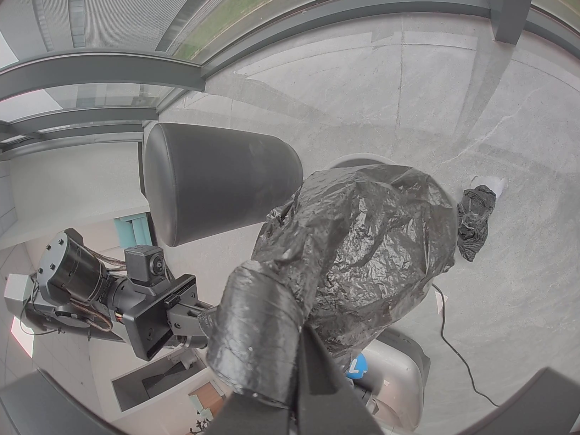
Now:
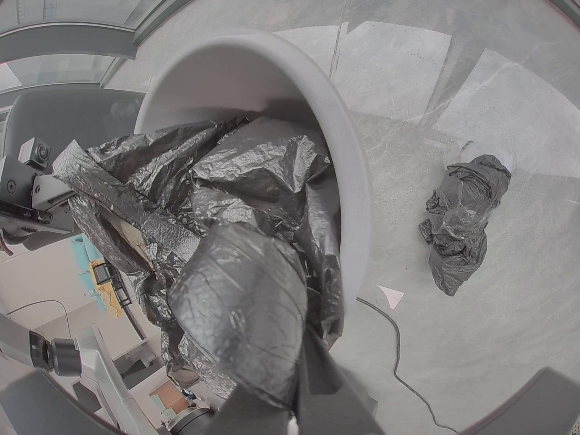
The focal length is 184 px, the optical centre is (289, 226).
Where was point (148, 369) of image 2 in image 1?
[188, 371]
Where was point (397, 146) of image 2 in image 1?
[436, 178]
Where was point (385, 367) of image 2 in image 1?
[435, 330]
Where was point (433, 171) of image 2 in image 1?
[457, 192]
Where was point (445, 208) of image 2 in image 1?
[462, 213]
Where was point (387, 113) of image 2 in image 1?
[430, 158]
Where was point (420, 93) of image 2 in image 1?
[449, 145]
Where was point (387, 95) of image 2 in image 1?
[430, 147]
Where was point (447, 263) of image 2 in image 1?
[466, 242]
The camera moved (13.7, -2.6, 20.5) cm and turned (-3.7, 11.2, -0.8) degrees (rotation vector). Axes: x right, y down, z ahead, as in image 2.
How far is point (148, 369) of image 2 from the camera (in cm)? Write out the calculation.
Match in image 1: (188, 371)
Lens distortion: too large to triangulate
Depth ≈ 321.2 cm
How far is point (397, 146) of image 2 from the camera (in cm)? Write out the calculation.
Match in image 1: (436, 178)
Lens distortion: too large to triangulate
Depth ≈ 23.5 cm
